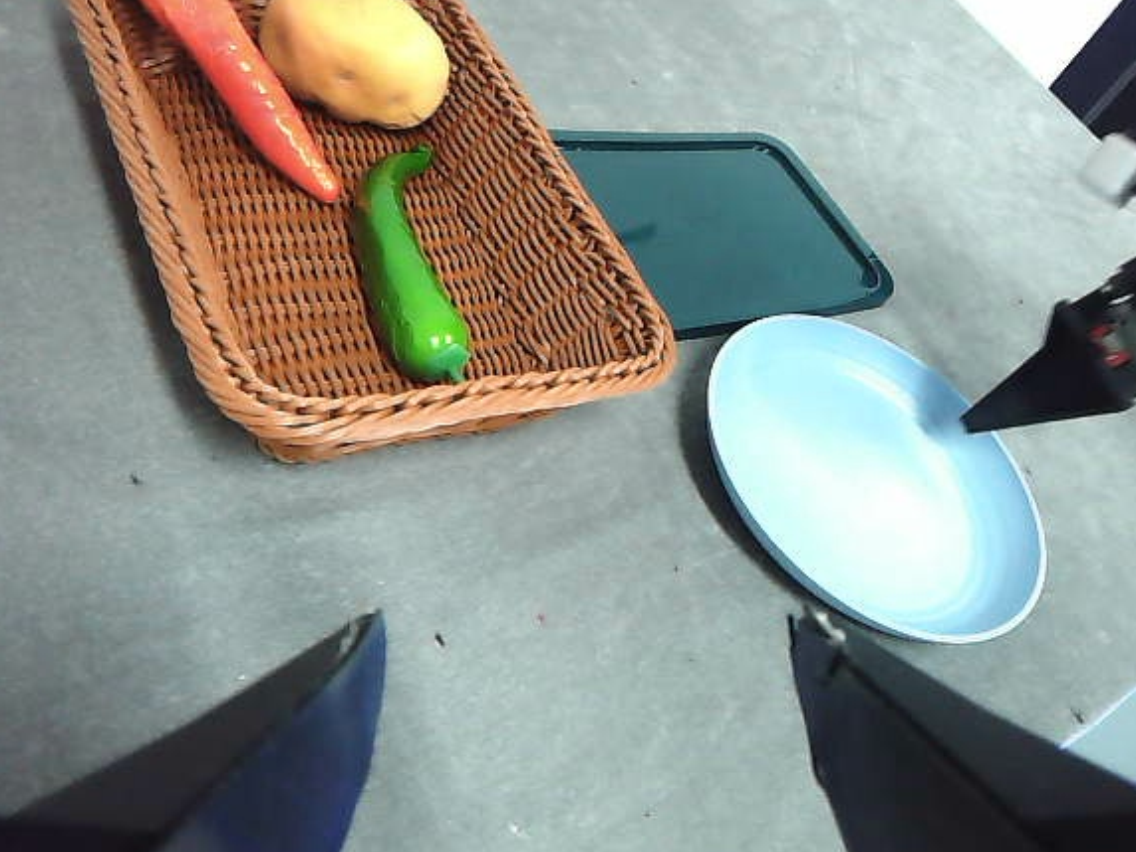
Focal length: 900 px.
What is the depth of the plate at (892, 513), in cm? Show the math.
True span ≈ 19.5 cm
Opposite edges: (732, 341), (1015, 624)
Span in pixels = √((1015 − 732)² + (624 − 341)²) = 400 px
Depth = focal length × true span ÷ span in pixels = 900 × 19.5 ÷ 400 = 43.9 cm
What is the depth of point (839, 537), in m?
0.447
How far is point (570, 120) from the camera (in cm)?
56.9
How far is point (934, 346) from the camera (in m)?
0.586
